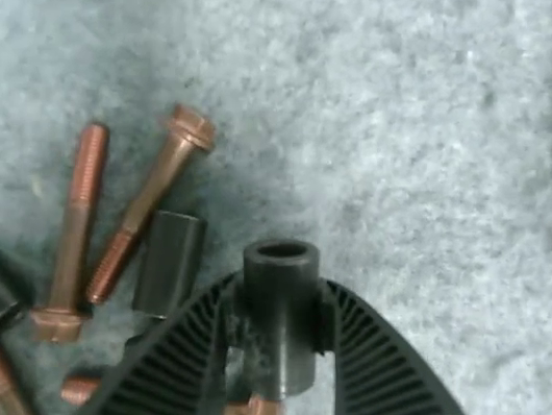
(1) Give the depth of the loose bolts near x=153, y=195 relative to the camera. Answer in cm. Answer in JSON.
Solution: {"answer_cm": 15.8}
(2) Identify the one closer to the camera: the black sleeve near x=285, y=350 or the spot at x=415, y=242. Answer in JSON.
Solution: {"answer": "black sleeve near x=285, y=350"}
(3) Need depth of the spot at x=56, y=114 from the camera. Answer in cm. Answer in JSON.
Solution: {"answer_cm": 17.4}
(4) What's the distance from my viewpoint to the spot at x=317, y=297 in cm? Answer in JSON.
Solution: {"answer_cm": 11.7}
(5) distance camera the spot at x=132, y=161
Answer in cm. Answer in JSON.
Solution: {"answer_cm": 16.8}
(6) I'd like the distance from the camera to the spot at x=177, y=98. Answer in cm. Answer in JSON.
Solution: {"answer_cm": 16.8}
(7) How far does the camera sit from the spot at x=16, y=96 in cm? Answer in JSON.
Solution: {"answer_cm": 17.7}
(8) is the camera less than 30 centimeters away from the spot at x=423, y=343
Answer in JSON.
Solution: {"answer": true}
